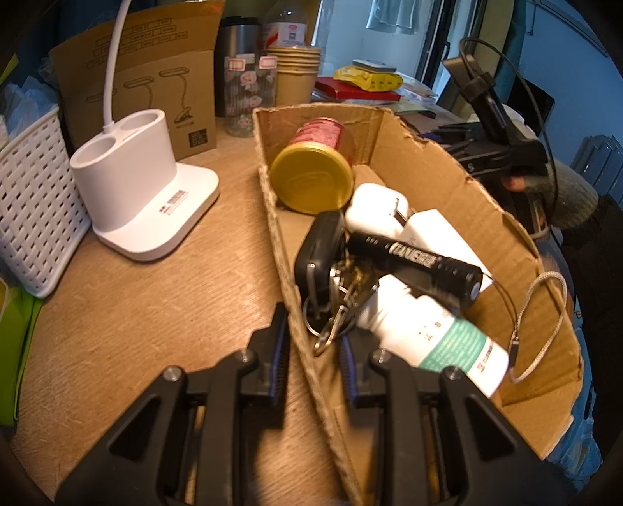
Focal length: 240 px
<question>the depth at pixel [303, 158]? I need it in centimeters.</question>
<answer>About 14.1 centimeters.</answer>
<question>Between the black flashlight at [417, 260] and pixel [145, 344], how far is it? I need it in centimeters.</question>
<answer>About 15.1 centimeters.</answer>
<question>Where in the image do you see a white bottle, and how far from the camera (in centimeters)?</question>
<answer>[432, 335], 8.4 centimeters</answer>
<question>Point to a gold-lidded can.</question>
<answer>[315, 171]</answer>
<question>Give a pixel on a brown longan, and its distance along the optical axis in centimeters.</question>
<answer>Can't see any brown longan.</answer>
